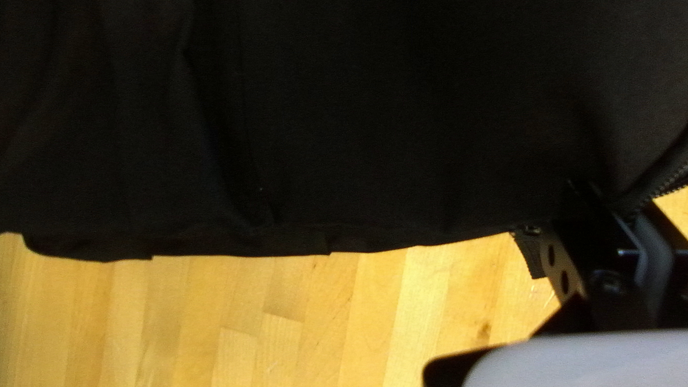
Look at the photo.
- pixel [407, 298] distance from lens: 32 cm
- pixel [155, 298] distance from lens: 37 cm
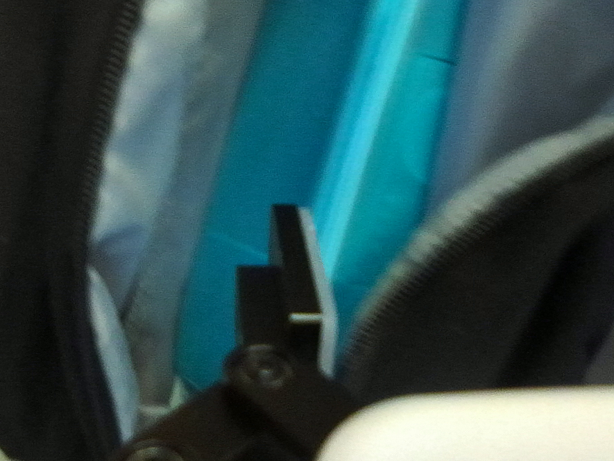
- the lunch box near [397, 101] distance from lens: 26 cm
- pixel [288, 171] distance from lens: 28 cm
